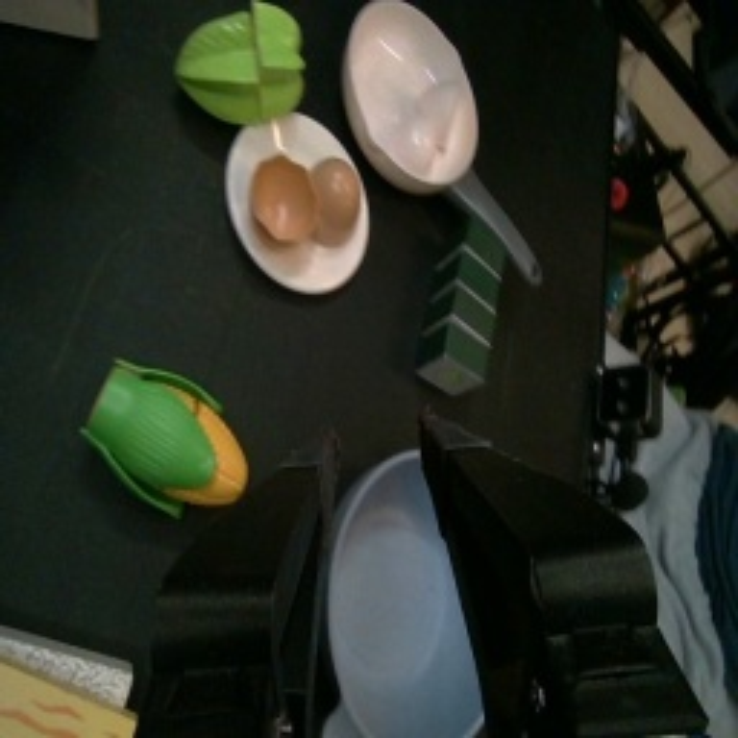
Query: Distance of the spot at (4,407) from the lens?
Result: 20.6 centimetres.
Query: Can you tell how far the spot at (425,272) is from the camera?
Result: 33.2 centimetres.
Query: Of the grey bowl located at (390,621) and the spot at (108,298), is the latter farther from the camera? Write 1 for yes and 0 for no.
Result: 0
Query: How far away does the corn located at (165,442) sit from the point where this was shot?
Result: 21.5 centimetres.
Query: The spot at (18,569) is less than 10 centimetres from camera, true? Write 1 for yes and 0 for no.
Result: 0
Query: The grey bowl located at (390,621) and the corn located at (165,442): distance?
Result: 15.8 centimetres.
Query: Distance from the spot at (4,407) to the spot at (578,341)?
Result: 40.5 centimetres.
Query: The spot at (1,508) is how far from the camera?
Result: 20.1 centimetres.
